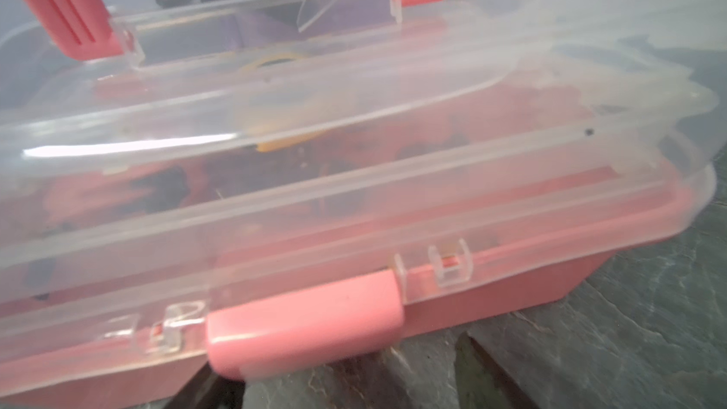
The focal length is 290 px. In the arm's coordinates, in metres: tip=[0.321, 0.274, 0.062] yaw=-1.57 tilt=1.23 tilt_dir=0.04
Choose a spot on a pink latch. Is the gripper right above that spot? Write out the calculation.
Pink latch: pixel (312, 326)
Going straight down, the gripper lands at: (347, 357)
Gap right in the image ≈ -0.005 m
Gap up in the image ≈ -0.003 m
Image right, in the arm's axes = (cos(yaw), sin(yaw)) = (cos(-1.57), sin(-1.57)) = (0.001, -1.000)
Image up, in the arm's axes = (-sin(yaw), cos(yaw)) = (1.000, 0.001)
Move = gap right × image right + gap up × image up = -0.005 × (0.001, -1.000) + (-0.003) × (1.000, 0.001) = (-0.003, 0.005) m
New position = tip + move = (0.321, 0.274) + (-0.003, 0.005) = (0.318, 0.279) m
Distance to move = √((-0.003)² + 0.005²) = 0.006 m
Lined up (within 0.02 m)? 0.006 < 0.02, so yes
